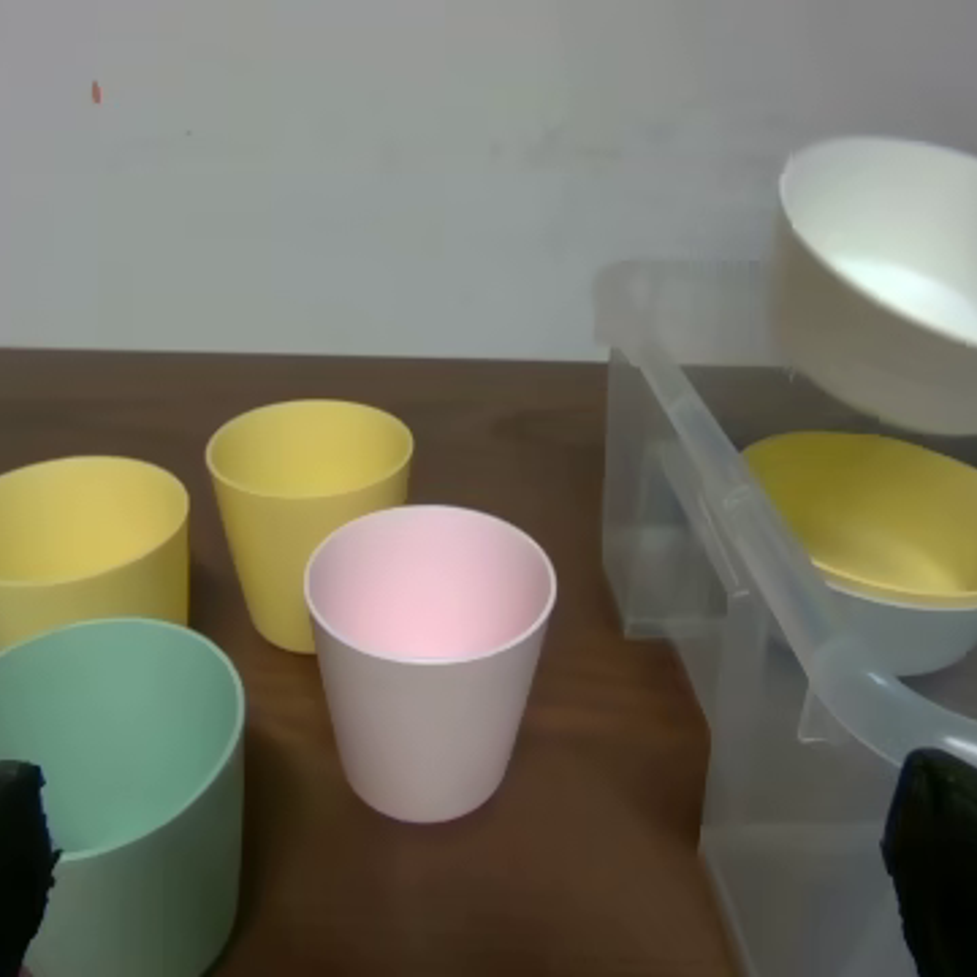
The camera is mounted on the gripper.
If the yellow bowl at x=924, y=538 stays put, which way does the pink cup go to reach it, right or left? right
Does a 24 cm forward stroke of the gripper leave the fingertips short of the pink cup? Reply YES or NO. NO
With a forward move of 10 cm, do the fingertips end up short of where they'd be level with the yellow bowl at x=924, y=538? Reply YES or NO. YES
